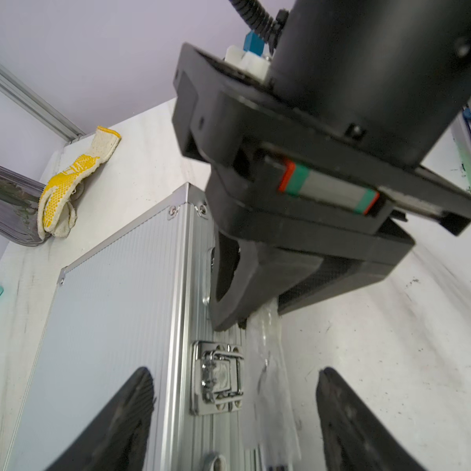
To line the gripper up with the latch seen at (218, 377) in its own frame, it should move 1.0 cm to the left and 2.3 cm down.
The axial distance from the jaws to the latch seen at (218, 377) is 1.8 cm.
